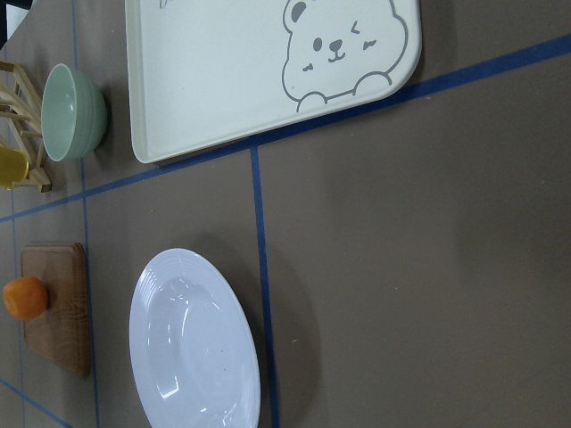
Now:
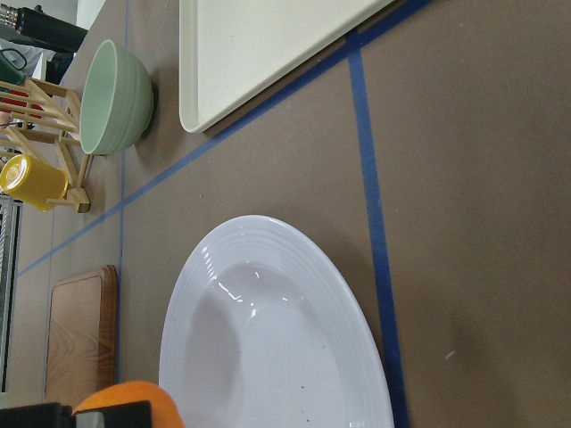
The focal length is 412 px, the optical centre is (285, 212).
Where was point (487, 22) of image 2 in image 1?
[320, 162]
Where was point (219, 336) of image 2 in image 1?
[169, 315]
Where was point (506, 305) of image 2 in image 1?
[318, 320]
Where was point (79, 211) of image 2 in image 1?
[42, 191]
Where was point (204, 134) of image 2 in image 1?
[153, 163]
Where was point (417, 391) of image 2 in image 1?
[279, 358]
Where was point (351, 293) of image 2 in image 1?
[241, 312]
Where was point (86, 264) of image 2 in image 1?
[53, 236]
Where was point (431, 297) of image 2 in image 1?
[287, 310]
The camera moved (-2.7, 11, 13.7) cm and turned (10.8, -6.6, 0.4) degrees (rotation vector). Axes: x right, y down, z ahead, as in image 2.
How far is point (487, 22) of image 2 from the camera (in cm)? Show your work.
In image 1: (320, 162)
Lens distortion: small
Without the rotation = (320, 162) rotated by (-10.8, 6.6, -0.4) degrees = (368, 239)
Parallax in y = 239 − 22 = 217 px
Pixels from centre = 239 − 212 = 27 px
Depth = (focal length × move down − pixels from centre × move ahead) / parallax = (412 × 11 − 27 × 13.7) / 217 = (4532 − 369.9) / 217 = 4162.1 / 217 = 19.2 cm
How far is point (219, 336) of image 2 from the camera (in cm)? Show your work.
In image 1: (169, 315)
Lens distortion: small
Without the rotation = (169, 315) rotated by (-10.8, 6.6, -0.4) degrees = (214, 399)
Parallax in y = 399 − 336 = 63 px
Pixels from centre = 399 − 212 = 187 px
Depth = (focal length × move down − pixels from centre × move ahead) / parallax = (412 × 11 − 187 × 13.7) / 63 = (4532 − 2561.9) / 63 = 1970.1 / 63 = 31.3 cm
